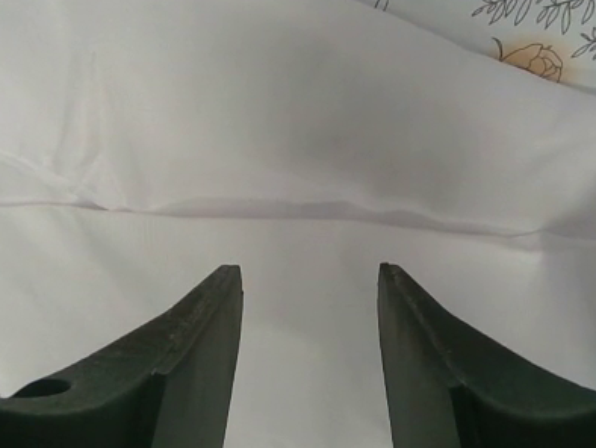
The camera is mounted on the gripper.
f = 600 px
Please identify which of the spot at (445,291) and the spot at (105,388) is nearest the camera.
The spot at (105,388)
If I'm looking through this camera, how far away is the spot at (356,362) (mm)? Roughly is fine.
230 millimeters
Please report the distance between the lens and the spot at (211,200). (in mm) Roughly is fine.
207 millimeters
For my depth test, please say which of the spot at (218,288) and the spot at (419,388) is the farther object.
The spot at (218,288)
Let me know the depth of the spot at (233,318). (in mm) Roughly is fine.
136 millimeters
